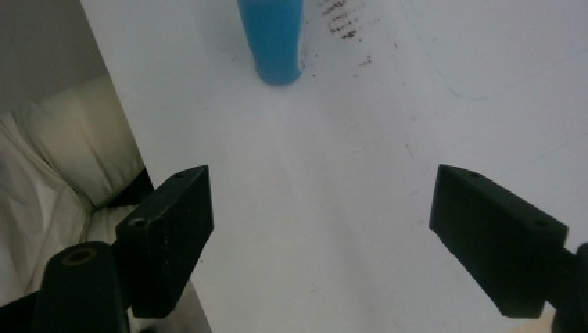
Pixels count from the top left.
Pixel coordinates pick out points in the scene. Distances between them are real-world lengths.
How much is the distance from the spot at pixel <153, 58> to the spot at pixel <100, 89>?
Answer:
177 millimeters
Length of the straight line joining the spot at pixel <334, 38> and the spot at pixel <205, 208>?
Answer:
260 millimeters
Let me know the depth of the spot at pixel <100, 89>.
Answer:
425 millimeters
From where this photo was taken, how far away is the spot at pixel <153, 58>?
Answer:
306 millimeters
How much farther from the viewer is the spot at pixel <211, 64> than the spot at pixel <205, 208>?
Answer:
209 millimeters
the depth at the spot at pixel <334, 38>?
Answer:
301 millimeters
